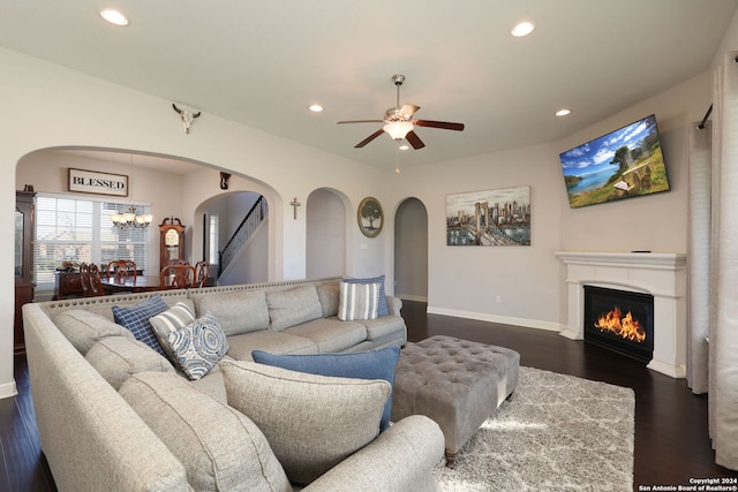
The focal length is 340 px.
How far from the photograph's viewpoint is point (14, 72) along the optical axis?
2.94m

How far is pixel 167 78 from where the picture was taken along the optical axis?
3.35m

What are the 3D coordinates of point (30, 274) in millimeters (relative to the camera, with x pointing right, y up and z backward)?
(-4424, -377, -4453)

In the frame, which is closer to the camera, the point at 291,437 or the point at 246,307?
the point at 291,437

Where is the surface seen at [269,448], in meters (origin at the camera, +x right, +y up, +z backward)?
(-0.24, -0.49, -0.83)

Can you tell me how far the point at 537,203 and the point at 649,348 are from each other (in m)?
2.49

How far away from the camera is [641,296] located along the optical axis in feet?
12.9

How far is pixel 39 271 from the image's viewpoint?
21.1ft

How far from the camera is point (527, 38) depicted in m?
2.67

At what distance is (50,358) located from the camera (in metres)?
1.25

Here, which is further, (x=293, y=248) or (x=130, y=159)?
(x=130, y=159)

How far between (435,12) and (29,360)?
11.1 ft

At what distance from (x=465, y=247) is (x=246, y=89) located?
4.34 m

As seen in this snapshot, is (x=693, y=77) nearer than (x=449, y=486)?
No

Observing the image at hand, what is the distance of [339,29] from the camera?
258 centimetres

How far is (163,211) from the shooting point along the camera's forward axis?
26.1 feet

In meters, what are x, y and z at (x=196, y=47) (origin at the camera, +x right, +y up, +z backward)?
(-1.43, 1.64, -2.82)

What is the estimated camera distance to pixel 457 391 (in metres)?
2.04

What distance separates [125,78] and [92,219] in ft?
16.7

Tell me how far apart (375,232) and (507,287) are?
267 cm

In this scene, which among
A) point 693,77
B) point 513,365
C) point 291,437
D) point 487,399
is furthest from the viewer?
point 693,77

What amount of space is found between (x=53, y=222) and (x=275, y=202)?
4.84m

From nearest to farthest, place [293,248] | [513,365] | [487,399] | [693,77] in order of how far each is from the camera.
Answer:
[487,399] < [513,365] < [693,77] < [293,248]
